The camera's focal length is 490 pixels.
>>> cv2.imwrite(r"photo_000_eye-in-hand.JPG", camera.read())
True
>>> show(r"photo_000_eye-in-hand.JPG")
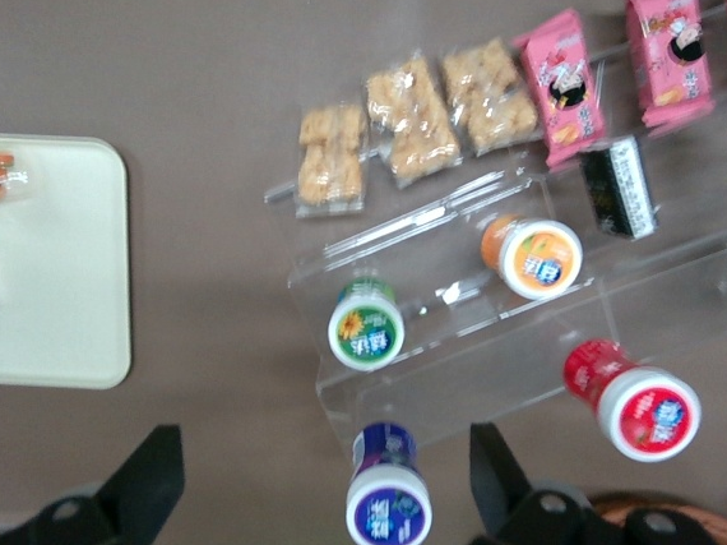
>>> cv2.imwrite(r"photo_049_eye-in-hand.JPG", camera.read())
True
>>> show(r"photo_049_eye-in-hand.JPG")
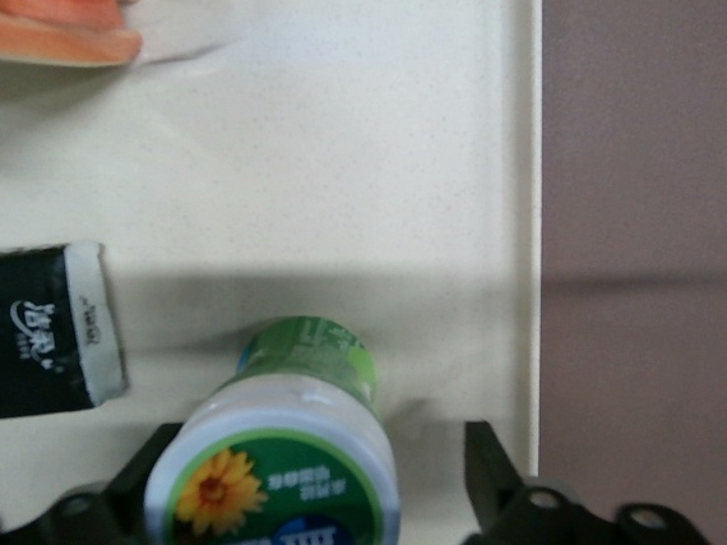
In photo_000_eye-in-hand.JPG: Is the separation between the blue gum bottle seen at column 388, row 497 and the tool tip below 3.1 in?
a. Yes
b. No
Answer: b
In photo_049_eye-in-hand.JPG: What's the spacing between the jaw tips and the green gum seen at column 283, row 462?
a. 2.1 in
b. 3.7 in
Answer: a
